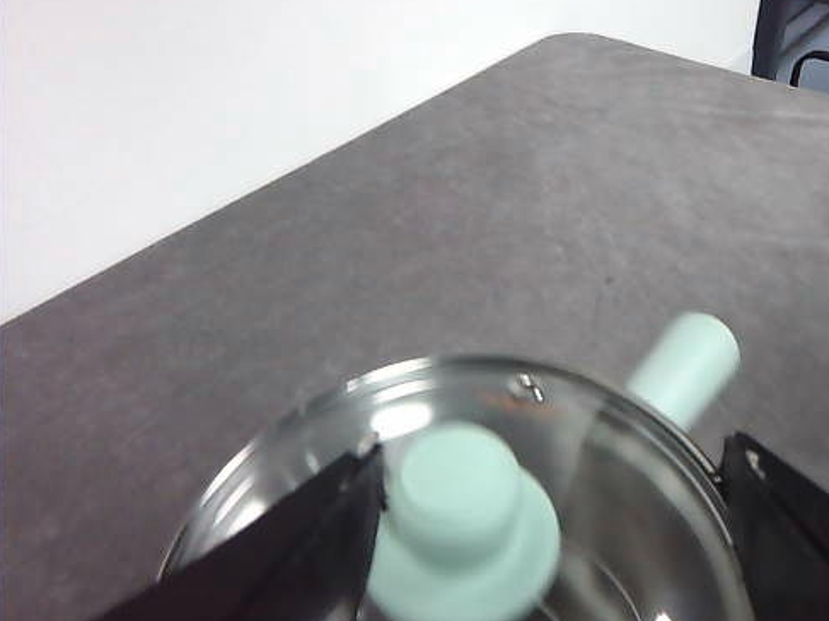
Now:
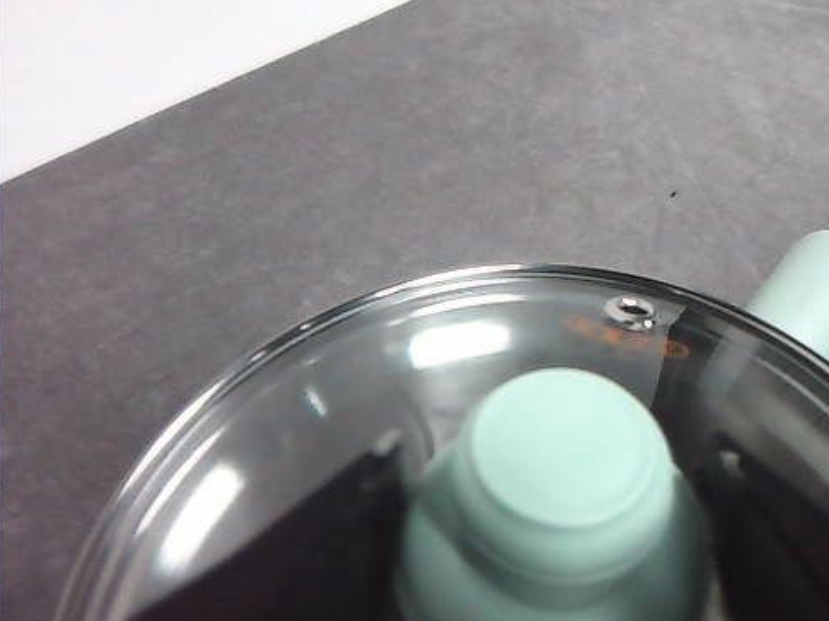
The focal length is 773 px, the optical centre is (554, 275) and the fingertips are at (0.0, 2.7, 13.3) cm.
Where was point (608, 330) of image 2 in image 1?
[511, 403]
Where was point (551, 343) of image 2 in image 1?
[479, 412]
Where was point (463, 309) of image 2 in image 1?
[416, 392]
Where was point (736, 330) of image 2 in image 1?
[601, 396]
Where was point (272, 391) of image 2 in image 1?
[281, 455]
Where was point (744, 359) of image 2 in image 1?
[610, 415]
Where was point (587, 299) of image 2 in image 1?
[504, 379]
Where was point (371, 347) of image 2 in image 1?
[349, 424]
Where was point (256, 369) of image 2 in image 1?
[273, 443]
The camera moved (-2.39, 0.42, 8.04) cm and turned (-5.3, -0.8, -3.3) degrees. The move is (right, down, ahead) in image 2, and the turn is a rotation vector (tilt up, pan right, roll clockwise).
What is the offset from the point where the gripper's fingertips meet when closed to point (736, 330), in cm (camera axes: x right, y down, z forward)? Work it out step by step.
Same point in image 1: (601, 396)
Lens distortion: small
Without the rotation = (601, 396) rotated by (5.3, 0.8, 3.3) degrees = (606, 326)
Shift in x = 606 - 736 = -130 px
Pixels from centre = 606 - 554 = 52 px
Depth = (focal length × move right - pixels from centre × move ahead) / shift = (773 × (-2.39) - 52 × 8.04) / (-130) = (-1847.47 - 418.08) / (-130) = -2265.55 / (-130) = 17.4 cm
Right of the camera = (x - centre x) × depth / focal length = (736 - 554) × 17.4 / 773 = 4.1 cm
Down from the camera = (y - centre y) × depth / focal length = (330 - 275) × 17.4 / 773 = 1.2 cm
Offset = (right, down, depth) - fingertips = (4.1, 1.2, 17.4) - (0.0, 2.7, 13.3) = (4.1, -1.5, 4.1) cm
Between the fingers? no
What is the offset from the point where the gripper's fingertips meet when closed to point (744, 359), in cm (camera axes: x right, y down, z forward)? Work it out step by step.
Same point in image 1: (610, 415)
Lens distortion: small
Without the rotation = (610, 415) rotated by (5.3, 0.8, 3.3) degrees = (614, 346)
Shift in x = 614 - 744 = -130 px
Pixels from centre = 614 - 554 = 60 px
Depth = (focal length × move right - pixels from centre × move ahead) / shift = (773 × (-2.39) - 60 × 8.04) / (-130) = (-1847.47 - 482.4) / (-130) = -2329.87 / (-130) = 17.9 cm
Right of the camera = (x - centre x) × depth / focal length = (744 - 554) × 17.9 / 773 = 4.4 cm
Down from the camera = (y - centre y) × depth / focal length = (359 - 275) × 17.9 / 773 = 1.9 cm
Offset = (right, down, depth) - fingertips = (4.4, 1.9, 17.9) - (0.0, 2.7, 13.3) = (4.4, -0.8, 4.6) cm
Between the fingers? no
